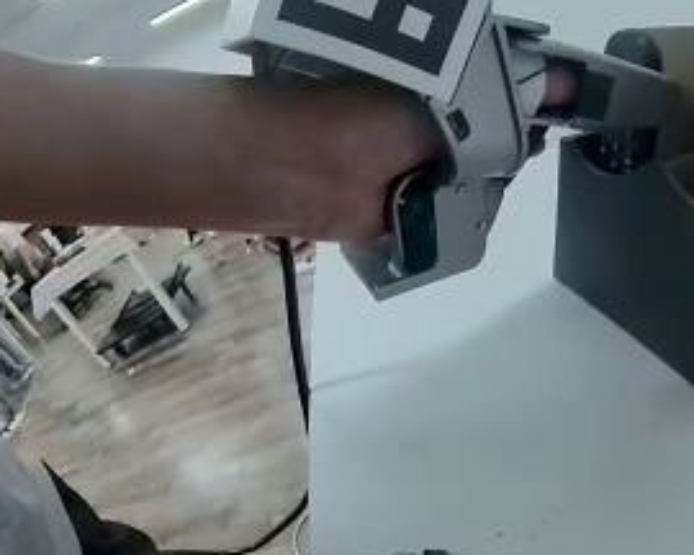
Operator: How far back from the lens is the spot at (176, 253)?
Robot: 368.5 centimeters
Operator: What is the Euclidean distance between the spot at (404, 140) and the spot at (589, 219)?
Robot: 14.2 centimeters
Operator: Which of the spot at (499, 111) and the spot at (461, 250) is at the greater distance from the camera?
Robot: the spot at (461, 250)
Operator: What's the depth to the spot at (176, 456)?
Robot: 147.0 centimeters
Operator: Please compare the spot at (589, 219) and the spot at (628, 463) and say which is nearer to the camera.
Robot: the spot at (628, 463)
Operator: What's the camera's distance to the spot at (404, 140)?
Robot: 14.5 centimeters
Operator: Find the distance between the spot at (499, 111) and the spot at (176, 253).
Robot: 393.2 centimeters
